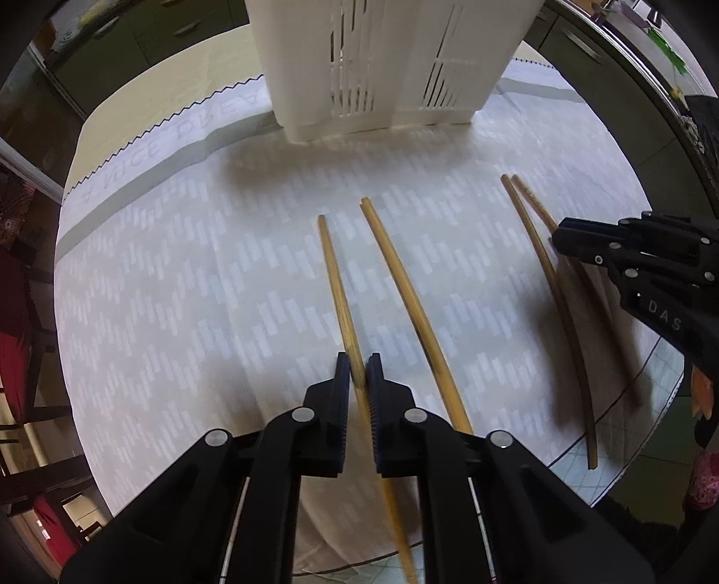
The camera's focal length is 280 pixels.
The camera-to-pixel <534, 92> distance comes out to 18.1 cm.
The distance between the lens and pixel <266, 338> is 13.1 cm.
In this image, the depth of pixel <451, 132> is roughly 15.9 cm.
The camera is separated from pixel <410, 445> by 7.1 cm.
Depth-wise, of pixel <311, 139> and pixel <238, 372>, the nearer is pixel <238, 372>.
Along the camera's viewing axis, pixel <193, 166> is 14.6 cm out.
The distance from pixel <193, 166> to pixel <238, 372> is 13.5 cm.
